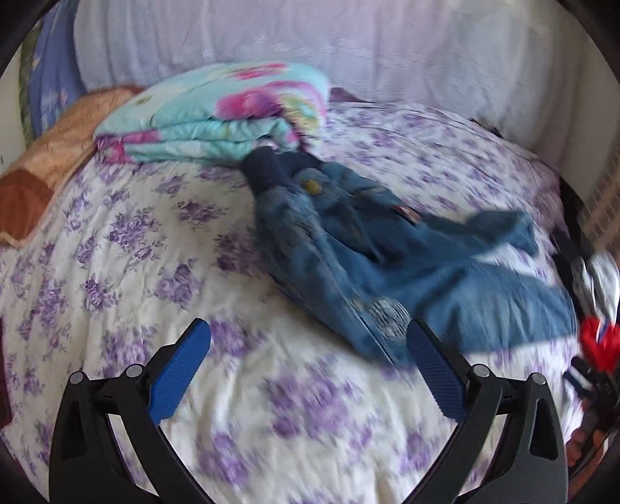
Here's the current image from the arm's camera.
Tell me how far into the scene point 235,148 sits, measured from the camera. [millimetres] A rough figure will do. Spell it out.
=> three hundred twenty millimetres
From the camera, how far is point 484,259 in millimetres? A rough figure will do. Spell it out.
=> three hundred thirteen millimetres
Checking: how far is point 245,383 from point 484,259 in millimetres? A rough figure will do. Spell it out.
=> three hundred eighty-one millimetres
Point 136,109 — depth in millimetres? A rough figure will do. Spell it out.
=> three hundred six millimetres
Camera distance of point 245,383 in millimetres? A rough figure will do. Spell it out.
=> one hundred sixty-six millimetres
